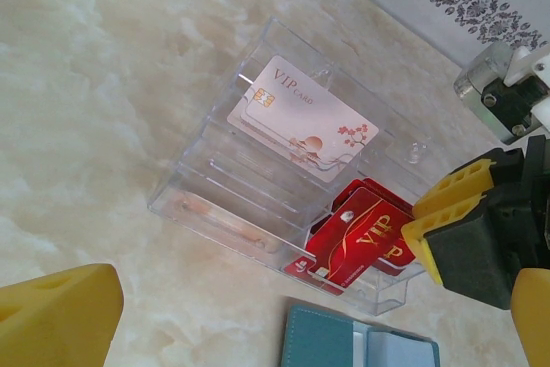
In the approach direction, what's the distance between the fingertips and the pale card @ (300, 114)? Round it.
I'd say 16 centimeters.
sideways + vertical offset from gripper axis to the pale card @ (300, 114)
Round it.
The sideways and vertical offset from the gripper's axis to the pale card @ (300, 114) is 1 centimeter left and 2 centimeters down.
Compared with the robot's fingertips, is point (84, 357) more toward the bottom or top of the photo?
Point (84, 357) is nearer the bottom of the photo than the robot's fingertips.
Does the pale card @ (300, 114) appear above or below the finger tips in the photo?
The pale card @ (300, 114) appears above the finger tips in the photo.
